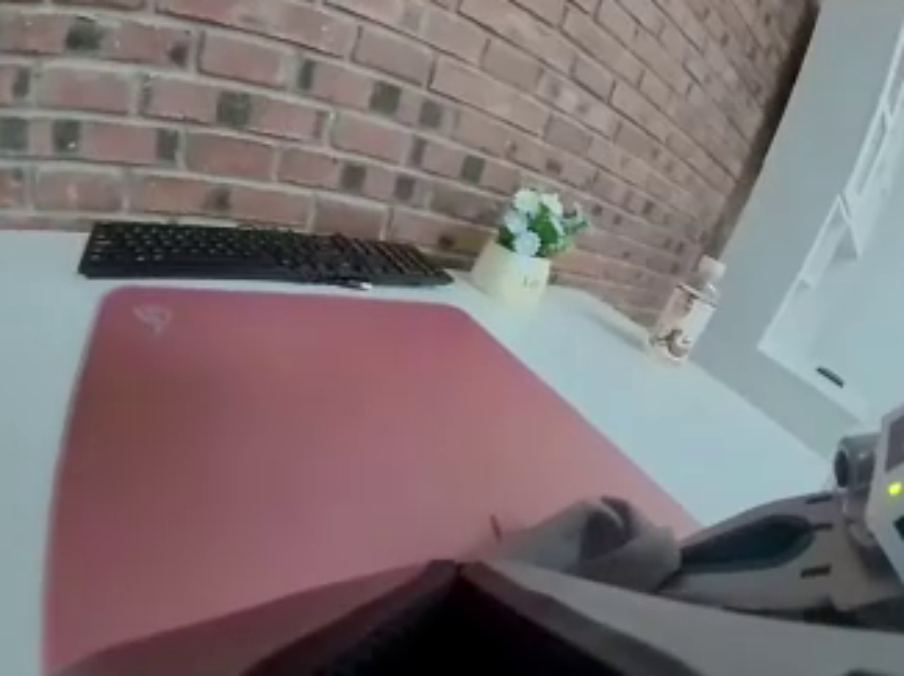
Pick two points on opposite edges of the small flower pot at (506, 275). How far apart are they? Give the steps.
True size ≈ 11.9 cm
Edges: (474, 264), (545, 288)
Size in pixels = √((545 - 474)² + (288 - 264)²) = 75 px
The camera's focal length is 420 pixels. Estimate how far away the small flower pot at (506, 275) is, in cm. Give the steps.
Distance = focal length × true size / size in pixels = 420 × 11.9 / 75 = 66.6 cm
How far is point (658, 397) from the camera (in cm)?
50.5
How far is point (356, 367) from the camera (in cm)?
34.1
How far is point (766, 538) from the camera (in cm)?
17.3
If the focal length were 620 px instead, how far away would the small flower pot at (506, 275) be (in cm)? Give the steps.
Distance = focal length × true size / size in pixels = 620 × 11.9 / 75 = 98.4 cm
